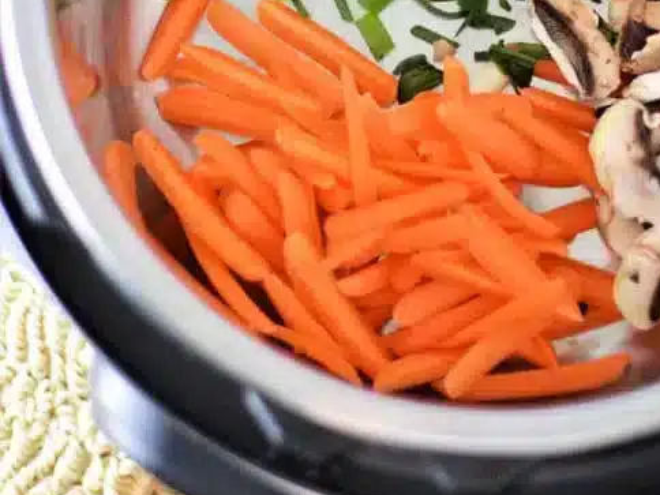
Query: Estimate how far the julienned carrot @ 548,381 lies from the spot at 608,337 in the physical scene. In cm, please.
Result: 3.5 centimeters.
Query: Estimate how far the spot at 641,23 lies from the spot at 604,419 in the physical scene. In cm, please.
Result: 13.0 centimeters.
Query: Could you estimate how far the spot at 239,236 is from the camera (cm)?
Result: 52.4 centimeters.
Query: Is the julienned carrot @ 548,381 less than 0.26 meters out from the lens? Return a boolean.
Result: False
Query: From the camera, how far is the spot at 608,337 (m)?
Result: 0.542 meters.
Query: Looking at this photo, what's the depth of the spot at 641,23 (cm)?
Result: 55.4 centimeters.
